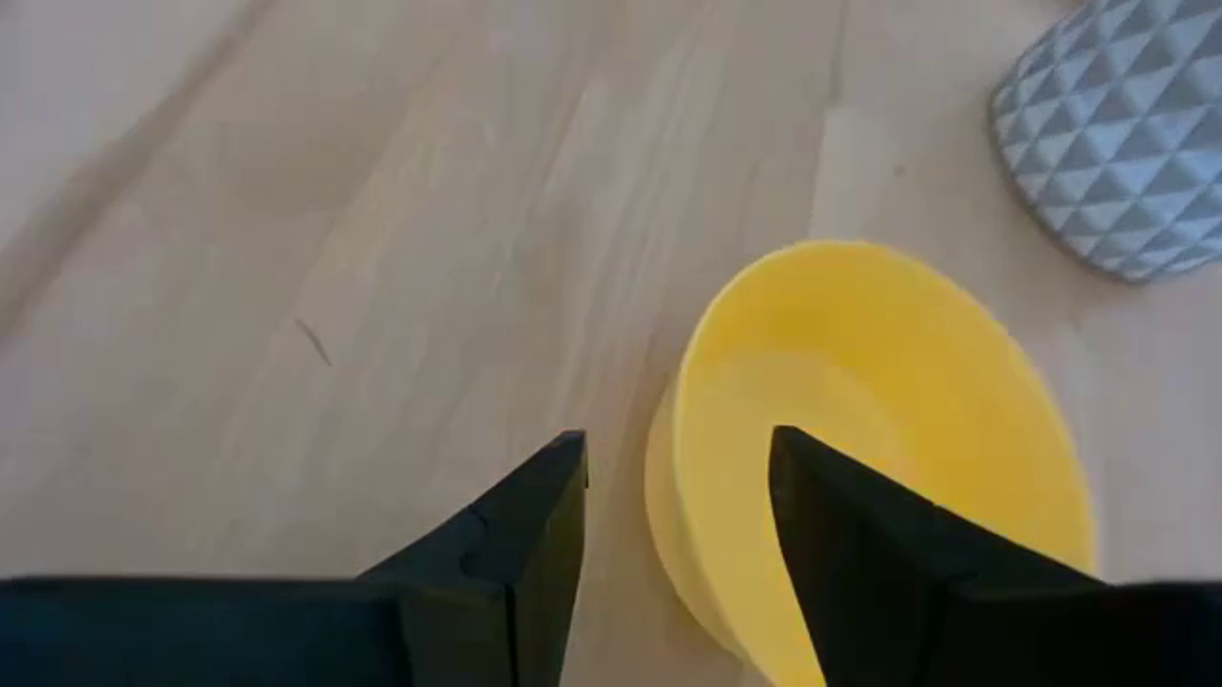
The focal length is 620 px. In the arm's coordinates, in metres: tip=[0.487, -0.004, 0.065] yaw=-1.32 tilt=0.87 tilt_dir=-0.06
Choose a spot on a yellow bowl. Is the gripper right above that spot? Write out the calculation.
Yellow bowl: at (846, 350)
Spot straight below the gripper: (571, 515)
Error right in the image ≈ 0.082 m
Error up in the image ≈ 0.053 m
Image right, in the arm's axes = (cos(yaw), sin(yaw)) = (cos(-1.32), sin(-1.32)) = (0.248, -0.969)
Image up, in the arm's axes = (-sin(yaw), cos(yaw)) = (0.969, 0.248)
Move = error right × image right + error up × image up = 0.082 × (0.248, -0.969) + 0.053 × (0.969, 0.248) = (0.072, -0.066) m
Goal = tip + move = (0.487, -0.004) + (0.072, -0.066) = (0.559, -0.070) m
Length of the move = √(0.072² + (-0.066)²) = 0.098 m
Lined up (within 0.02 m)? 0.098 ≥ 0.02, so no
